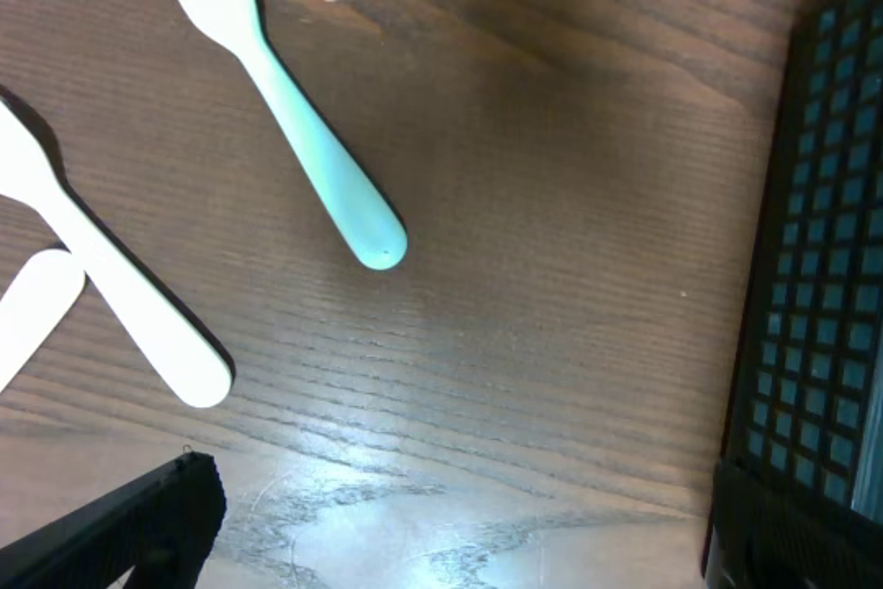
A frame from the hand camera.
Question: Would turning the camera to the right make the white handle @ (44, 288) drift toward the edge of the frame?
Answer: yes

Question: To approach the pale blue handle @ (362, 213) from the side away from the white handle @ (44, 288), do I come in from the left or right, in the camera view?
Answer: right

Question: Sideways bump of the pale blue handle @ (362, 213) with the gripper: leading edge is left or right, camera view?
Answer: left

